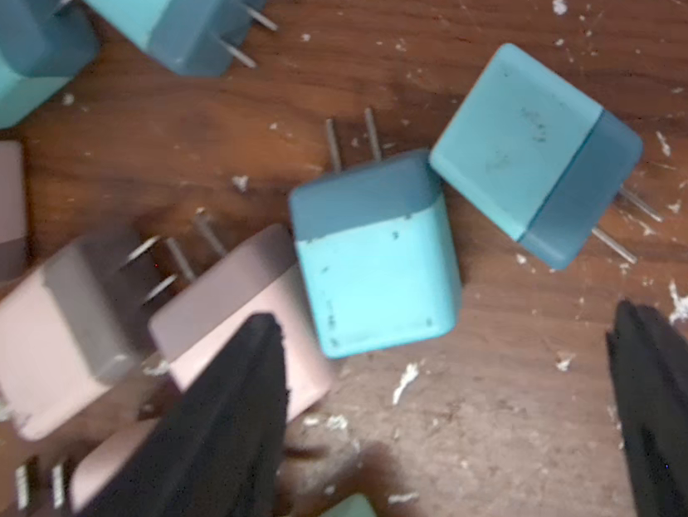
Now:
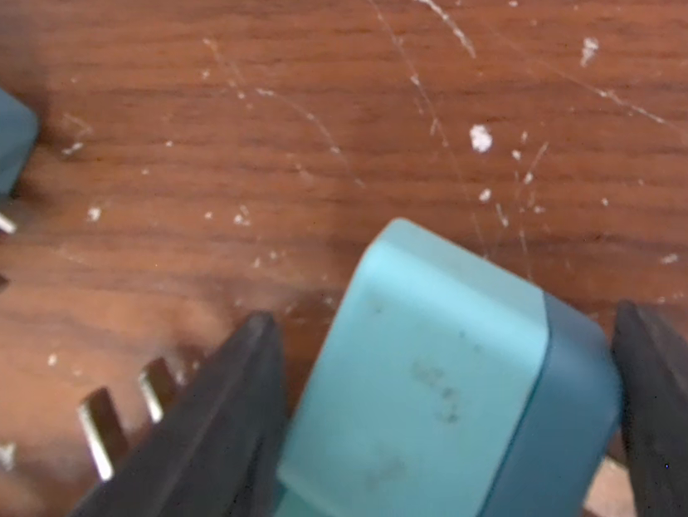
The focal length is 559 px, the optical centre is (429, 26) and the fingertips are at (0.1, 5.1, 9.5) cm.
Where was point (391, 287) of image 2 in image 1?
[513, 65]
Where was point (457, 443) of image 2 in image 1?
[542, 153]
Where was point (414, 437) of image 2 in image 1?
[518, 147]
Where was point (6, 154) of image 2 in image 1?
out of view
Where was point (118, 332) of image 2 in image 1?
[317, 111]
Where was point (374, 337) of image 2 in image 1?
[501, 91]
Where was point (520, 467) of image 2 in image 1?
[577, 173]
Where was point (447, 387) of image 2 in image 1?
[541, 123]
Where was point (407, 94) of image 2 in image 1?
out of view
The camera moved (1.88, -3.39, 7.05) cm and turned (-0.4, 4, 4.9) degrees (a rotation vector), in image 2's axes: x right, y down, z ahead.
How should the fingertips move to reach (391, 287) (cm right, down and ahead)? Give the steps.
Same point in image 1: (513, 65)
Lens distortion: small
Corrected for the turn = (513, 65) rotated by (0.4, -4, -4.9) degrees = (476, 55)
Parallax in y = 55 - 287 = -232 px
Pixels from centre = 55 - 26 = 29 px
Depth = (focal length · move down - pixels from centre · move ahead) / parallax = (559 · (-3.39) - 29 · 7.05) / (-232) = (-1895.01 - 204.45) / (-232) = -2099.46 / (-232) = 9.0 cm
Right of the camera ≈ -0.6 cm
Down from the camera ≈ 3.9 cm
Offset = (right, down, depth) - fingertips = (-0.6, 3.9, 9.0) - (0.1, 5.1, 9.5) = (-0.7, -1.2, -0.5) cm
If I closed now, would that point be between the fingertips? maybe
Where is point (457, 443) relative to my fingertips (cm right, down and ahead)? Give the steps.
Same point in image 1: (542, 153)
Lens distortion: small
Corrected for the turn = (542, 153) rotated by (0.4, -4, -4.9) degrees = (512, 139)
Parallax in y = 139 - 443 = -304 px
Pixels from centre = 139 - 26 = 113 px
Depth = (focal length · move down - pixels from centre · move ahead) / parallax = (559 · (-3.39) - 113 · 7.05) / (-304) = (-1895.01 - 796.65) / (-304) = -2691.66 / (-304) = 8.9 cm
Right of the camera ≈ 0.4 cm
Down from the camera ≈ 6.2 cm
Offset = (right, down, depth) - fingertips = (0.4, 6.2, 8.9) - (0.1, 5.1, 9.5) = (0.3, 1.1, -0.6) cm
If I closed now, would that point be between the fingertips? yes
